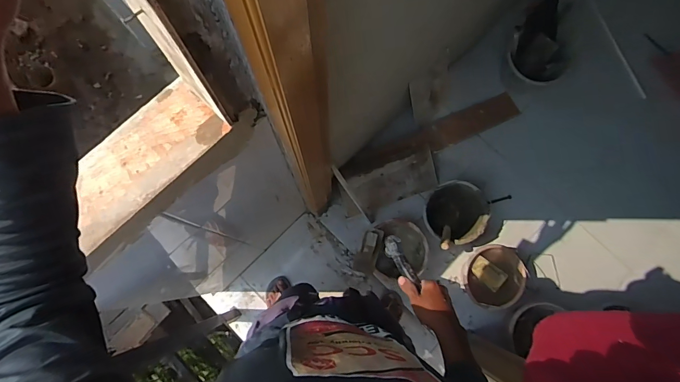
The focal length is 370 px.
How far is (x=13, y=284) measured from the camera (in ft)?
1.005

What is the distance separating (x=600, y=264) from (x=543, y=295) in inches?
11.98

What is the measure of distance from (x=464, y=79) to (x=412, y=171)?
0.632 metres

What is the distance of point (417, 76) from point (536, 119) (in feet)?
2.020

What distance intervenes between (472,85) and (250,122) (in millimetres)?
1486

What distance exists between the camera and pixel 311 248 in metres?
1.562

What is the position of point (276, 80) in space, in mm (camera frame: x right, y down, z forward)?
(-82, -144, 482)

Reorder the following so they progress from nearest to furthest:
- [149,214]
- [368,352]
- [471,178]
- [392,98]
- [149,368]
1. [368,352]
2. [149,214]
3. [149,368]
4. [392,98]
5. [471,178]

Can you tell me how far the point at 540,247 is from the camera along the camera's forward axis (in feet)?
4.815

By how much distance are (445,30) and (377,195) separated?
2.202 ft

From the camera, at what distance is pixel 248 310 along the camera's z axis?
150.3cm

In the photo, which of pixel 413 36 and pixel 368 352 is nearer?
pixel 368 352

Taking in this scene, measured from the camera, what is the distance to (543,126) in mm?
1633

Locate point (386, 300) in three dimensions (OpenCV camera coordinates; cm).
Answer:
(18.3, 43.5, 146.5)

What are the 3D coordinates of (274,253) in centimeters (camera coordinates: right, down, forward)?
(-27.7, 26.6, 156.7)

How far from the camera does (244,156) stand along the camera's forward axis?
4.959ft

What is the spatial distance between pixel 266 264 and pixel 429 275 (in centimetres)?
67.4

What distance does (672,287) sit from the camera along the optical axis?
1.281 meters

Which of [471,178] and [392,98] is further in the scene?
[471,178]

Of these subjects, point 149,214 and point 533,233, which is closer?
point 149,214

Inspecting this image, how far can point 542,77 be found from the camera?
152.5cm

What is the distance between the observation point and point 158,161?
591 millimetres

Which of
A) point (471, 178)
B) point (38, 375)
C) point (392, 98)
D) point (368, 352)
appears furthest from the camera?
point (471, 178)
